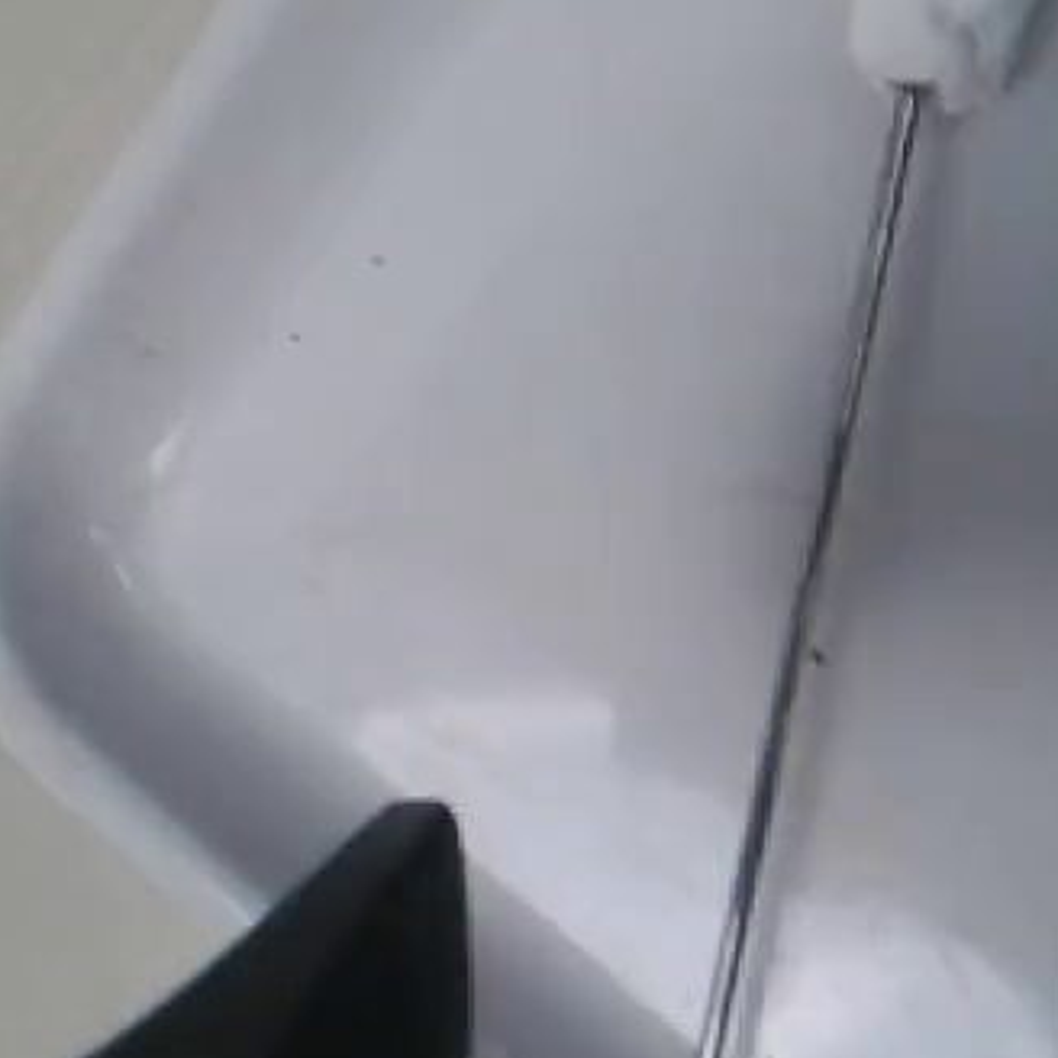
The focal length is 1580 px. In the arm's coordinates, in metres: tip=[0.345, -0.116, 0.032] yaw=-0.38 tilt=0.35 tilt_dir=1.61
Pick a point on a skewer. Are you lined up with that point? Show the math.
Skewer: pixel (798, 666)
Where the gripper would land: (835, 790)
Error right in the image ≈ -0.004 m
Error up in the image ≈ 0.012 m
Image right, in the arm's axes = (cos(yaw), sin(yaw)) = (cos(-0.38), sin(-0.38)) = (0.929, -0.371)
Image up, in the arm's axes = (-sin(yaw), cos(yaw)) = (0.371, 0.929)
Move = error right · image right + error up · image up = -0.004 · (0.929, -0.371) + 0.012 · (0.371, 0.929) = (0.001, 0.013) m
Target = tip + move = (0.345, -0.116) + (0.001, 0.013) = (0.346, -0.103) m
Length of the move = √(0.001² + 0.013²) = 0.013 m
Lined up (within 0.02 m)? 0.013 < 0.02, so yes
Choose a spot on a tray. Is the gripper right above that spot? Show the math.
Tray: pixel (91, 666)
Where the gripper would land: (835, 790)
Error right in the image ≈ -0.078 m
Error up in the image ≈ 0.012 m
Image right, in the arm's axes = (cos(yaw), sin(yaw)) = (cos(-0.38), sin(-0.38)) = (0.929, -0.371)
Image up, in the arm's axes = (-sin(yaw), cos(yaw)) = (0.371, 0.929)
Move = error right · image right + error up · image up = -0.078 · (0.929, -0.371) + 0.012 · (0.371, 0.929) = (-0.068, 0.040) m
Target = tip + move = (0.345, -0.116) + (-0.068, 0.040) = (0.277, -0.076) m
Length of the move = √((-0.068)² + 0.040²) = 0.079 m
Lined up (within 0.02 m)? 0.079 ≥ 0.02, so no
